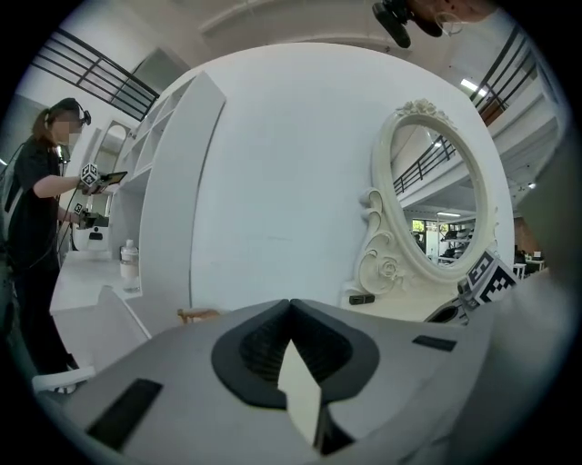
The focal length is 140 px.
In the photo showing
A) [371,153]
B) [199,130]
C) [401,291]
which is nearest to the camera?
[401,291]

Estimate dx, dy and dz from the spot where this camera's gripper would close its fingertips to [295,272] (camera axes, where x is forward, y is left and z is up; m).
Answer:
(0.338, -0.009, -0.088)

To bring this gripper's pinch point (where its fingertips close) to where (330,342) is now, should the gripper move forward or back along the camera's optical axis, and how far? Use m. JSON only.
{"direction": "back", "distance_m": 0.049}

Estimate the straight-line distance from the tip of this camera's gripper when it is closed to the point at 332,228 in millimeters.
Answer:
349

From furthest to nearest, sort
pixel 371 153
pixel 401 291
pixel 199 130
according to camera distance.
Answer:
pixel 199 130 → pixel 371 153 → pixel 401 291

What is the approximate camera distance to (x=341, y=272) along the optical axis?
40.9 centimetres

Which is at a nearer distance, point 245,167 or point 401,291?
point 401,291

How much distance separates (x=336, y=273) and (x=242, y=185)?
0.485 meters

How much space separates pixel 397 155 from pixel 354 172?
17.2 centimetres

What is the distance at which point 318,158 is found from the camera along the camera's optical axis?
459mm

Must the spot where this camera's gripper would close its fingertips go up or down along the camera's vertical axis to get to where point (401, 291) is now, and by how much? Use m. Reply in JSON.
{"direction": "down", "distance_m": 0.127}

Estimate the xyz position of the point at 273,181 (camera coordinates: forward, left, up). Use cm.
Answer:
(49.7, 6.3, 18.4)

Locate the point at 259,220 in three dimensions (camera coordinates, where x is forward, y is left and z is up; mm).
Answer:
(498, 112, 36)

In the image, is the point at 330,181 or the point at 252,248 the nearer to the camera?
the point at 330,181

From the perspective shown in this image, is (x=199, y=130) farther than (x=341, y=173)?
Yes

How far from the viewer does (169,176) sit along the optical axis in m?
0.444

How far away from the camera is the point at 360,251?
38.1 cm

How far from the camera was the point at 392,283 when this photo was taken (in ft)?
1.067

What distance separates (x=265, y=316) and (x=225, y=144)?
0.762 meters

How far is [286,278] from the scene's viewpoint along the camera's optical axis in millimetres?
454

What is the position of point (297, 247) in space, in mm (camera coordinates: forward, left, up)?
(453, -26, -58)

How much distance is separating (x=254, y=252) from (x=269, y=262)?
0.072 metres

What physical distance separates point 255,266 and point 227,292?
7.16 inches

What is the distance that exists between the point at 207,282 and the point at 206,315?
0.143m

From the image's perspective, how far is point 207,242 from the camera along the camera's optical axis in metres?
0.556

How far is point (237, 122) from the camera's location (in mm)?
583

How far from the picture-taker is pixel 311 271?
43.5 cm
